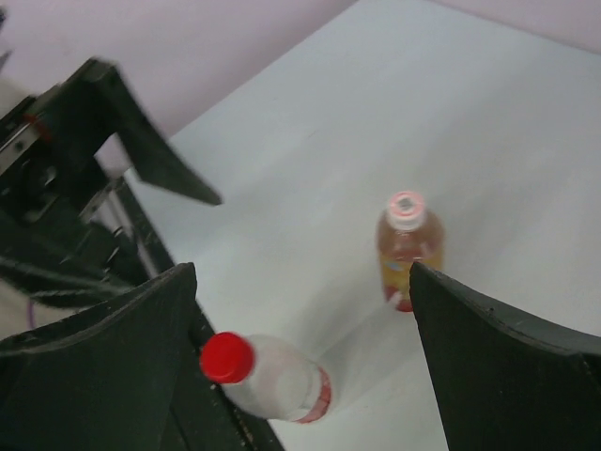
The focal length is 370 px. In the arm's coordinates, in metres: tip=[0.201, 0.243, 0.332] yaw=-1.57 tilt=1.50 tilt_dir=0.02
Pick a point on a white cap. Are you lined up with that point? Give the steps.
White cap: pixel (406, 209)
Going straight down, the gripper lands at: (385, 403)
Gap right in the image ≈ 0.052 m
Gap up in the image ≈ 0.113 m
Image right, in the arm's axes = (cos(yaw), sin(yaw)) = (cos(-1.57), sin(-1.57)) = (0.001, -1.000)
Image up, in the arm's axes = (-sin(yaw), cos(yaw)) = (1.000, 0.001)
Move = gap right · image right + gap up · image up = 0.052 · (0.001, -1.000) + 0.113 · (1.000, 0.001) = (0.113, -0.052) m
Goal = tip + move = (0.201, 0.243) + (0.113, -0.052) = (0.314, 0.191) m
Distance to move = √(0.113² + (-0.052)²) = 0.124 m
Lined up (within 0.02 m)? 0.124 ≥ 0.02, so no
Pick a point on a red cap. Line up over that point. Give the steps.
Red cap: pixel (226, 356)
Going straight down, the gripper lands at: (385, 403)
Gap right in the image ≈ -0.077 m
Gap up in the image ≈ -0.005 m, ignoring height (the point only appears above the landing spot because of the viewpoint)
Image right, in the arm's axes = (cos(yaw), sin(yaw)) = (cos(-1.57), sin(-1.57)) = (0.001, -1.000)
Image up, in the arm's axes = (-sin(yaw), cos(yaw)) = (1.000, 0.001)
Move = gap right · image right + gap up · image up = -0.077 · (0.001, -1.000) + (-0.005) · (1.000, 0.001) = (-0.005, 0.077) m
Goal = tip + move = (0.201, 0.243) + (-0.005, 0.077) = (0.196, 0.320) m
Distance to move = √((-0.005)² + 0.077²) = 0.077 m
Lined up already (within 0.02 m)? 0.077 ≥ 0.02, so no
